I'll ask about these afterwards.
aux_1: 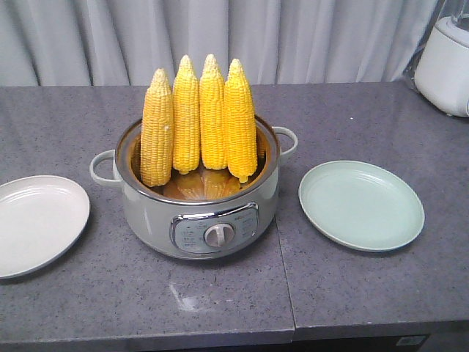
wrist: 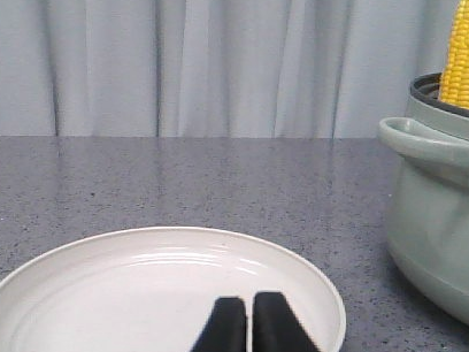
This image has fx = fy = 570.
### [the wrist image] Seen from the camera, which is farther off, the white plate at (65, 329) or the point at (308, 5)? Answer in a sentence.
The farther one is the point at (308, 5).

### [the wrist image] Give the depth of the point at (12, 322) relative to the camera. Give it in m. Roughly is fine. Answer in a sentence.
Its depth is about 0.31 metres.

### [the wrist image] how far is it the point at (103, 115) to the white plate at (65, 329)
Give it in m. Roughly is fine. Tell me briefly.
Looks like 0.47 metres.

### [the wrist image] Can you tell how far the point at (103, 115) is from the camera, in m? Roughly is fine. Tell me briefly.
Depth: 0.75 metres.

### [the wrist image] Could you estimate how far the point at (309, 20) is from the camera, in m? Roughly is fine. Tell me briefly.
About 0.73 metres from the camera.

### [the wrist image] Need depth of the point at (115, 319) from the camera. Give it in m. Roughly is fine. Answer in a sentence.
The camera is 0.34 metres from the point at (115, 319).

